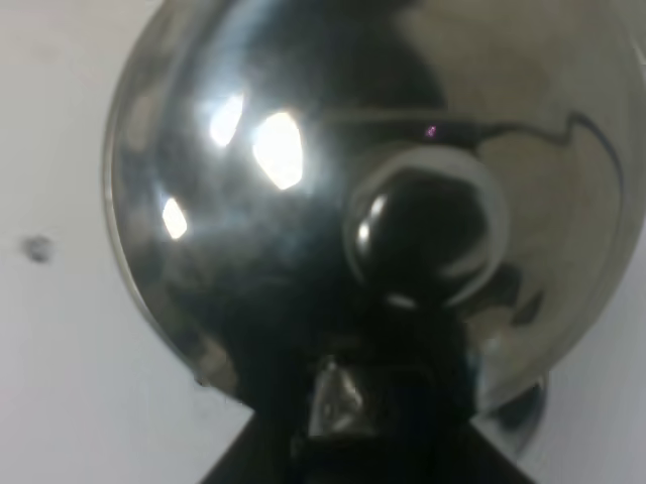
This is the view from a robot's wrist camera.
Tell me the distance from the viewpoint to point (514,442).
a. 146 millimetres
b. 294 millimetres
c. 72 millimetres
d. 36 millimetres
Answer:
b. 294 millimetres
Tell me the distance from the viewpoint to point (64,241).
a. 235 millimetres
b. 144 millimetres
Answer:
a. 235 millimetres
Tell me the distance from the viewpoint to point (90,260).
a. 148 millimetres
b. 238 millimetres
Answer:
b. 238 millimetres
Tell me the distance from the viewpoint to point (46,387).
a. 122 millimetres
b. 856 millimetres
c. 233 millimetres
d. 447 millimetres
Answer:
c. 233 millimetres
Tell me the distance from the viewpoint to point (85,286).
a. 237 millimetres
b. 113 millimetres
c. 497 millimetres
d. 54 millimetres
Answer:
a. 237 millimetres
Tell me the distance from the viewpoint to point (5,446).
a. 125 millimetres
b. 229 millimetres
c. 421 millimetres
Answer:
b. 229 millimetres
